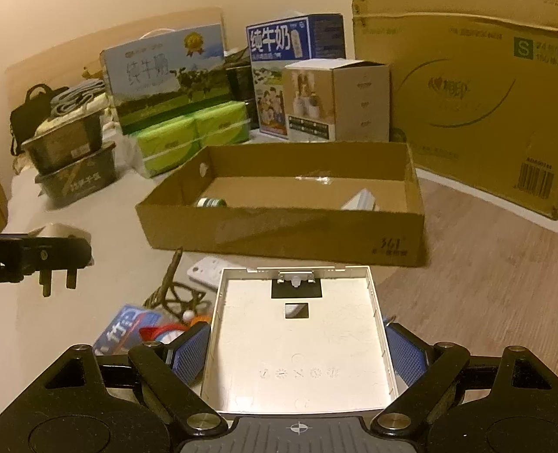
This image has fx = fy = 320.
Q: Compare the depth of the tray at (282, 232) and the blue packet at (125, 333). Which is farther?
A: the tray
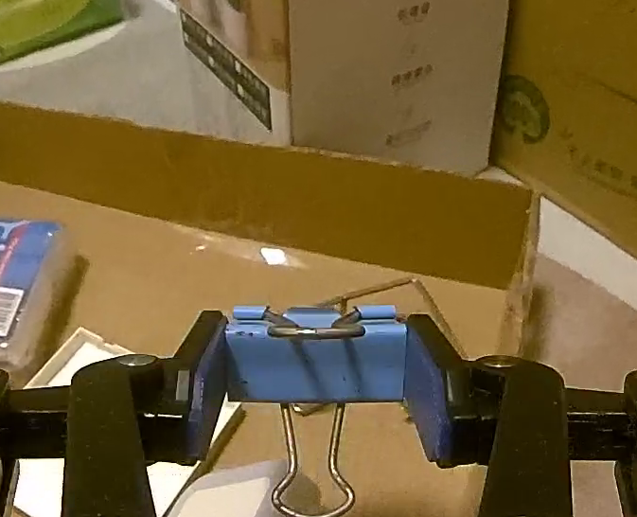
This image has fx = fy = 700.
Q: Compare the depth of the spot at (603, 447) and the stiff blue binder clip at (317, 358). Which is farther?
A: the stiff blue binder clip at (317, 358)
